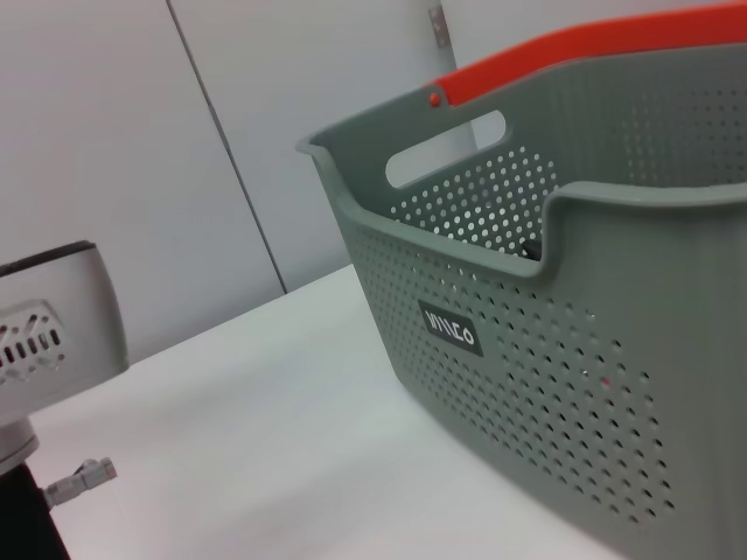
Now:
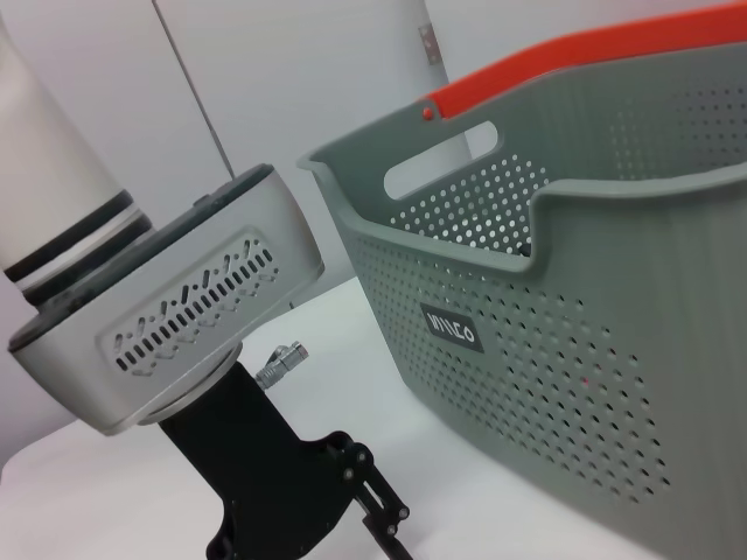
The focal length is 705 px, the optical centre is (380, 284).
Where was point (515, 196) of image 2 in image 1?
[520, 190]
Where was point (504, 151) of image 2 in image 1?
[512, 142]
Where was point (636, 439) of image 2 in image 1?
[641, 458]
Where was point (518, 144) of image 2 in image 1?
[526, 135]
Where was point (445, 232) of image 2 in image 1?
[446, 224]
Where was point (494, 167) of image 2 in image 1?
[500, 159]
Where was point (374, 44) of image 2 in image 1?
[381, 25]
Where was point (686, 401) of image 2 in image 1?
[699, 425]
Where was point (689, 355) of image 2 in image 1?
[706, 376]
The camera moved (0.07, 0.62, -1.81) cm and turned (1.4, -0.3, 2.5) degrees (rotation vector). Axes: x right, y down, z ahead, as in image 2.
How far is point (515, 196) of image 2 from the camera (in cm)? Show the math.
Match in image 1: (520, 190)
Lens distortion: small
Corrected for the turn = (520, 190) rotated by (-1.4, 0.3, -2.5) degrees = (520, 201)
Disparity in x = 520 - 515 = 5 px, too small to triangulate
Estimated depth ≈ 58.6 cm
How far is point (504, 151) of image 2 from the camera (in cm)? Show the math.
Match in image 1: (512, 142)
Lens distortion: small
Corrected for the turn = (512, 142) rotated by (-1.4, 0.3, -2.5) degrees = (509, 154)
Disparity in x = 509 - 504 = 5 px, too small to triangulate
Estimated depth ≈ 57.3 cm
